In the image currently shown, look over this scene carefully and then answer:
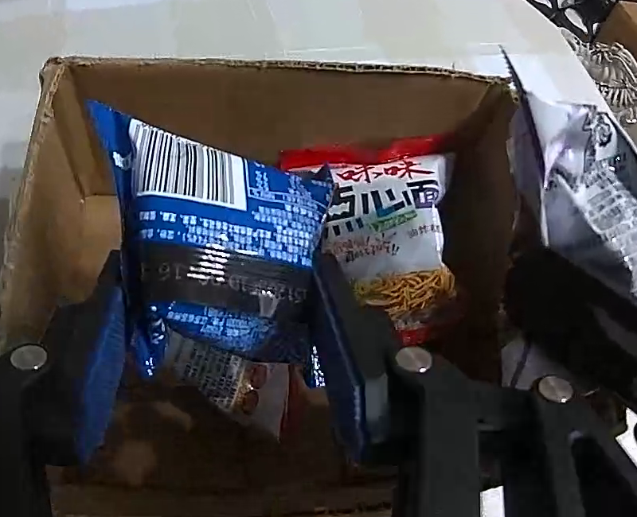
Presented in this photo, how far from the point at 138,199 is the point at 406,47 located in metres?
0.329

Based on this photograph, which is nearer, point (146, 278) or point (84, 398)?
point (84, 398)

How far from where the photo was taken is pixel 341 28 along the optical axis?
359 millimetres

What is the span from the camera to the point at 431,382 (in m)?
0.081

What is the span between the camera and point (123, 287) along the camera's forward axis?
103 millimetres

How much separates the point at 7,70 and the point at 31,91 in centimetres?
3.1

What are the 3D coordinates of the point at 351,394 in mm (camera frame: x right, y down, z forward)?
(6, 24, 84)

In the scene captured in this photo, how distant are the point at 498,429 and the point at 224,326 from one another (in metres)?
0.062

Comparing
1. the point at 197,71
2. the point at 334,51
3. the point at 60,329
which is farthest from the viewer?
the point at 334,51

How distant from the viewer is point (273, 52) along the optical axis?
33.4 centimetres

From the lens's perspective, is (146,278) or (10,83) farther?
(10,83)

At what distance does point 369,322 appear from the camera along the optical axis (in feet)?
0.322

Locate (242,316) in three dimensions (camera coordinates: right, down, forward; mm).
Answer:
(-17, 13, 109)

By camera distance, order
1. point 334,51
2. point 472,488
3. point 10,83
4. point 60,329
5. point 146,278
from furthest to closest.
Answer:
point 334,51 → point 10,83 → point 146,278 → point 60,329 → point 472,488

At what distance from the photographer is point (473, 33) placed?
1.306ft

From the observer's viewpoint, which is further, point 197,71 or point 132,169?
point 197,71

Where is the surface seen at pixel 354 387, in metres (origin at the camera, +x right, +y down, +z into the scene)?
(0.007, 0.023, 0.083)

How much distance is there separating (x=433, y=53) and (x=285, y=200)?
0.317 meters

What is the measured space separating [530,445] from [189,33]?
0.344 m

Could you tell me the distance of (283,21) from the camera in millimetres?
349

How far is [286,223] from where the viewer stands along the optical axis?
11.5 centimetres

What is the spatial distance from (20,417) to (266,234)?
0.067m

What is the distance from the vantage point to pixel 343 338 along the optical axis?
94mm
